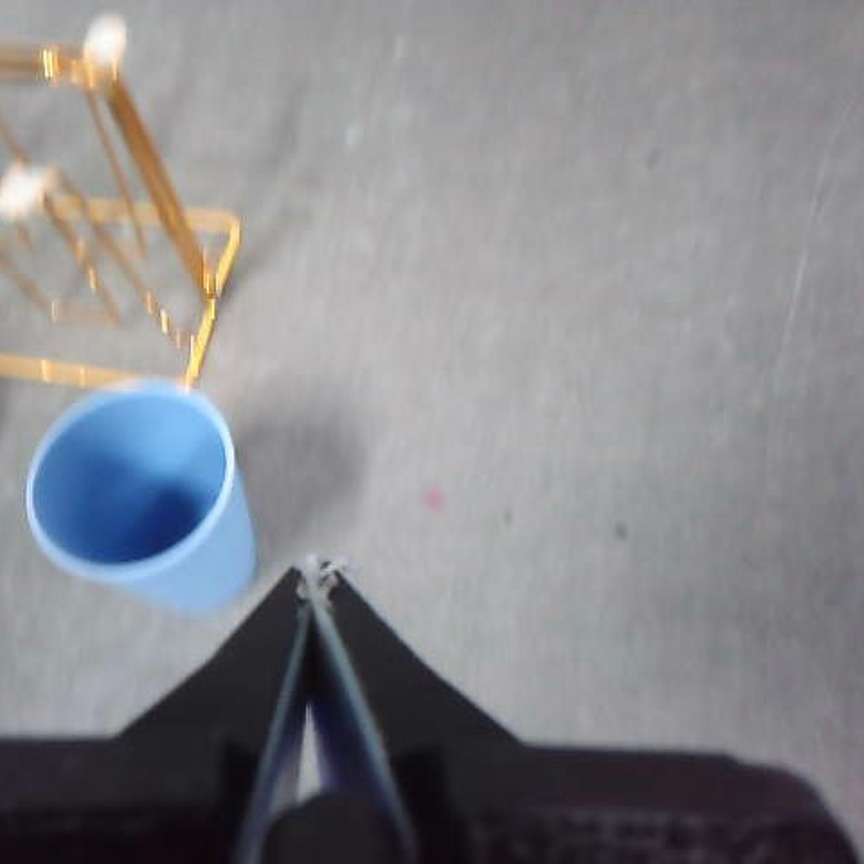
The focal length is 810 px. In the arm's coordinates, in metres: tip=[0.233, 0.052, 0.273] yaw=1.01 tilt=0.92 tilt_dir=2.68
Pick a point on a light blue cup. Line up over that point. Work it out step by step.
Light blue cup: pixel (135, 495)
Spot straight below the gripper: (390, 820)
Offset right in the picture ≈ -0.115 m
Offset up in the picture ≈ 0.137 m
Picture right, in the arm's axes = (cos(yaw), sin(yaw)) = (cos(1.01), sin(1.01)) = (0.532, 0.847)
Picture up, in the arm's axes = (-sin(yaw), cos(yaw)) = (-0.847, 0.532)
Move = offset right × picture right + offset up × picture up = -0.115 × (0.532, 0.847) + 0.137 × (-0.847, 0.532) = (-0.177, -0.025) m
Target = tip + move = (0.233, 0.052) + (-0.177, -0.025) = (0.056, 0.027) m
Length of the move = √((-0.177)² + (-0.025)²) = 0.179 m
Already lined up (within 0.02 m)? 0.179 ≥ 0.02, so no
